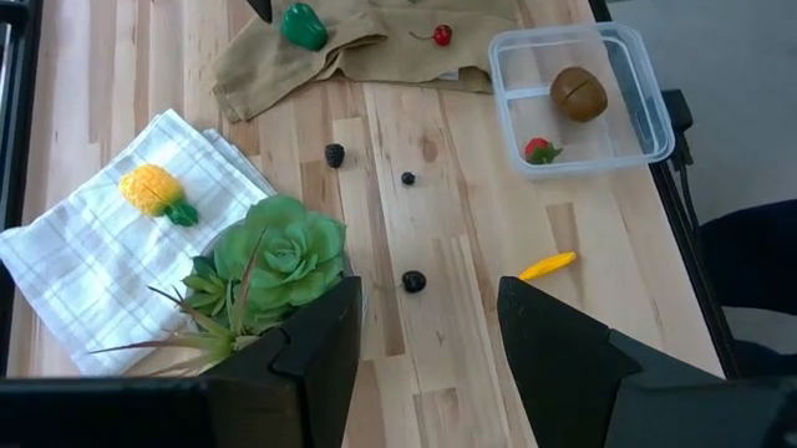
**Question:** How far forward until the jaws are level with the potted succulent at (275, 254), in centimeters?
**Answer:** approximately 16.9 cm

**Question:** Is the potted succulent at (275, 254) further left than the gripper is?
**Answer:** yep

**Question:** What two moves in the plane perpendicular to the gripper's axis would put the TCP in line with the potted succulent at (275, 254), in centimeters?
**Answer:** left 10.1 cm, then down 6.2 cm

